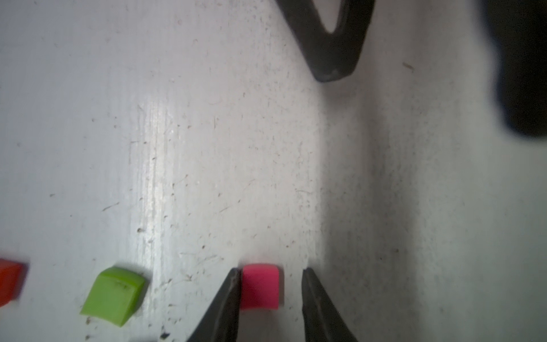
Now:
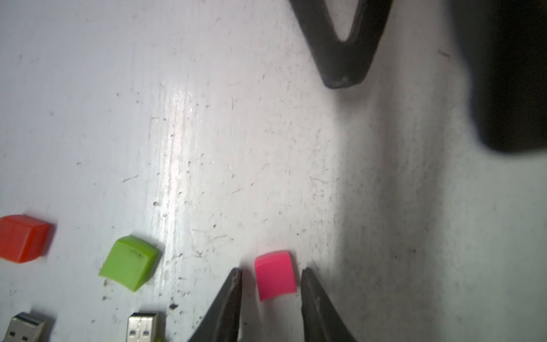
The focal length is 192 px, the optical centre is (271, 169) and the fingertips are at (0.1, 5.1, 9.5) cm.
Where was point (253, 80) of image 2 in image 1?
[234, 98]
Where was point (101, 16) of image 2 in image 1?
[72, 40]
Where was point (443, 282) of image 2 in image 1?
[425, 277]
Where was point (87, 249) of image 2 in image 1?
[65, 287]
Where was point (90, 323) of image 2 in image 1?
out of view
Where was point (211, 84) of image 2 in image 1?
[192, 105]
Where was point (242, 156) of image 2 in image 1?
[227, 174]
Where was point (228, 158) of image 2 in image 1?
[214, 176]
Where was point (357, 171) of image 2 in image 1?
[339, 179]
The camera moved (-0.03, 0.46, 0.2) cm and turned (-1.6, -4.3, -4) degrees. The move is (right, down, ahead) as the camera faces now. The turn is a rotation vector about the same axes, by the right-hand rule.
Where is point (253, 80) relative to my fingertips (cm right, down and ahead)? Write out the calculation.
Match in image 1: (234, 98)
Lens distortion: small, but non-square pixels can throw off triangulation
Estimated depth ~ 10.4 cm
Right of the camera ~ -1.0 cm
Down from the camera ~ -4.5 cm
From the fingertips = (right, down, depth) - fingertips = (-1.0, -4.5, 10.4) - (0.1, 5.1, 9.5) = (-1.1, -9.6, 0.9) cm
Between the fingers? no
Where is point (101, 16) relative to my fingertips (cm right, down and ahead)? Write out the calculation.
Match in image 1: (72, 40)
Lens distortion: small, but non-square pixels can throw off triangulation
Estimated depth ~ 10.2 cm
Right of the camera ~ -9.0 cm
Down from the camera ~ -7.6 cm
From the fingertips = (right, down, depth) - fingertips = (-9.0, -7.6, 10.2) - (0.1, 5.1, 9.5) = (-9.1, -12.7, 0.7) cm
Between the fingers? no
